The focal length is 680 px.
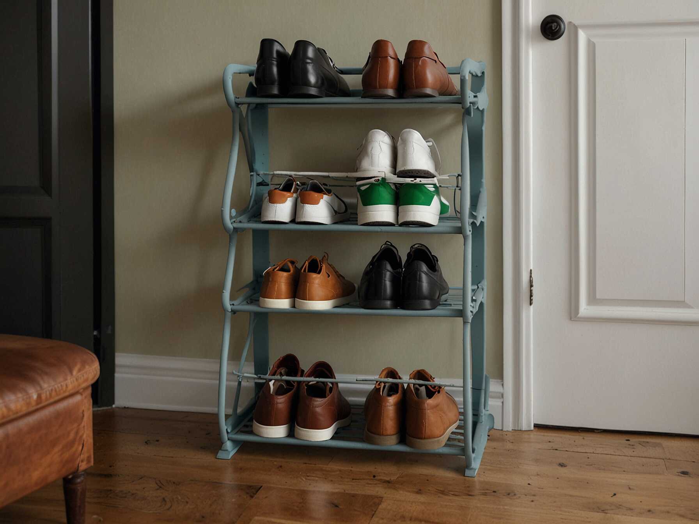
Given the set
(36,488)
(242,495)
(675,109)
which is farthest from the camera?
(675,109)

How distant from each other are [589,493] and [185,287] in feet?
4.49

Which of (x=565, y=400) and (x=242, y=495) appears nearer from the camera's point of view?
(x=242, y=495)

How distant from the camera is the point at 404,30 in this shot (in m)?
2.07

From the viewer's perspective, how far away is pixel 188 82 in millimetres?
2211

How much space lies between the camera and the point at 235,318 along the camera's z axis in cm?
224

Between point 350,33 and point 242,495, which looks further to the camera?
point 350,33

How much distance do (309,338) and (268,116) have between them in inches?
28.3

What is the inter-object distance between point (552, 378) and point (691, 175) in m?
0.72

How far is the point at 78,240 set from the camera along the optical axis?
7.23 ft

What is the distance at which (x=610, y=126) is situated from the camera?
6.53 ft

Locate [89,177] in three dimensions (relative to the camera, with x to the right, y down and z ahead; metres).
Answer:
(-0.85, -0.27, 2.22)

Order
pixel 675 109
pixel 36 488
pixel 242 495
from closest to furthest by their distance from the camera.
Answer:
pixel 36 488
pixel 242 495
pixel 675 109

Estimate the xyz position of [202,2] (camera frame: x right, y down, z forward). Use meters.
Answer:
(-0.47, -0.83, 2.18)

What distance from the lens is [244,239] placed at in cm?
221

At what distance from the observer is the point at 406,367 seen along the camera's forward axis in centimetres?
215

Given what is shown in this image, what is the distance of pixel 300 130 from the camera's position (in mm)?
2146

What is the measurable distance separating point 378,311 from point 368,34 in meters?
0.89

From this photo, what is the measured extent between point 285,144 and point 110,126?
2.01 ft

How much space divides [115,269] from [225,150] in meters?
0.56

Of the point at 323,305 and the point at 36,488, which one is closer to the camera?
the point at 36,488

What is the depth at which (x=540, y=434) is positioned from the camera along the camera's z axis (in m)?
2.04

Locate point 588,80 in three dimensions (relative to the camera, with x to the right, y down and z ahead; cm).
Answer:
(70, -53, 200)
